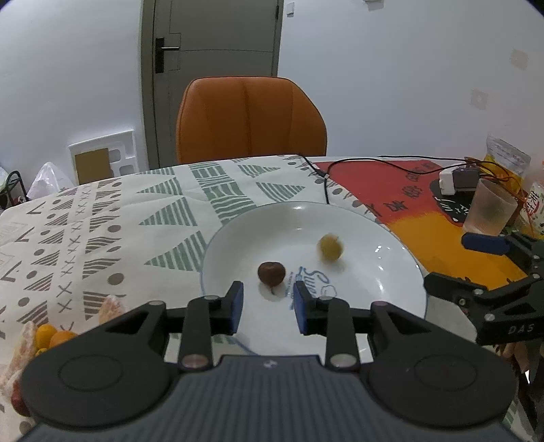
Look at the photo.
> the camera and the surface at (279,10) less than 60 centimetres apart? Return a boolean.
false
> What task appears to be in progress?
Moving small fruit-like items to or from a plate
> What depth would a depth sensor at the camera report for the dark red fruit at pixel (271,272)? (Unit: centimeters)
22.4 centimetres
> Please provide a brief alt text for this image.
Robot gripper above a white plate on a table
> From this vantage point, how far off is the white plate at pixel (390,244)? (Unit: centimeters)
25.3 centimetres
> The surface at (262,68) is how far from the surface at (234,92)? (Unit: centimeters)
101.7 centimetres
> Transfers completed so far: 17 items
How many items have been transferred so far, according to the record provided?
17 items
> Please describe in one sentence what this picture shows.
A black gripper is positioned over a table with a striped covering, where a white plate holds a small dark item and a small yellowish item, with more small rounded items at the lower left and a brown chair behind the table.
